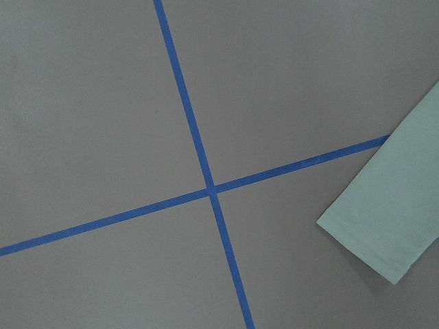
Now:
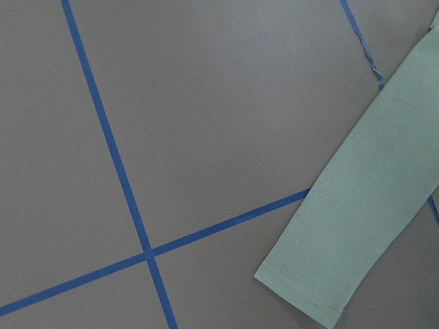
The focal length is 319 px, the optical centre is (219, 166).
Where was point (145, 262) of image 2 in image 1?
[208, 197]
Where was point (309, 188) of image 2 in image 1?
[387, 135]
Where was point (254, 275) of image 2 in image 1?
[317, 221]
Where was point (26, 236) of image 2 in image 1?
[98, 163]
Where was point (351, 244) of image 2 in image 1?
[429, 199]
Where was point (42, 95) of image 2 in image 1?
[112, 24]
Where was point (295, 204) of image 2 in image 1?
[370, 151]
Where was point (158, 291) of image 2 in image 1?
[219, 227]
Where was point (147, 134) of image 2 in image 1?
[215, 68]
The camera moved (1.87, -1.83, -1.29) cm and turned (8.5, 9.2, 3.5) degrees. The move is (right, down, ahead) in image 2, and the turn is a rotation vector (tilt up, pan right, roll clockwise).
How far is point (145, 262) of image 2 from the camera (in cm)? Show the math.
Match in image 1: (208, 197)
Lens distortion: small
Corrected for the turn = (208, 197) rotated by (-8.5, -9.2, -3.5) degrees = (158, 249)
Parallax in x = 158 - 145 = 13 px
Pixels from centre = 158 - 219 = -61 px
Depth = (focal length · move right - pixels from centre · move ahead) / parallax = (319 · 1.87 - (-61) · (-1.29)) / 13 = (596.53 - 78.69) / 13 = 517.84 / 13 = 39.8 cm
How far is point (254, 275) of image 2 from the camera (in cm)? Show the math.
Match in image 1: (317, 221)
Lens distortion: small
Corrected for the turn = (317, 221) rotated by (-8.5, -9.2, -3.5) degrees = (270, 264)
Parallax in x = 270 - 254 = 16 px
Pixels from centre = 270 - 219 = 51 px
Depth = (focal length · move right - pixels from centre · move ahead) / parallax = (319 · 1.87 - 51 · (-1.29)) / 16 = (596.53 - (-65.79)) / 16 = 662.32 / 16 = 41.4 cm
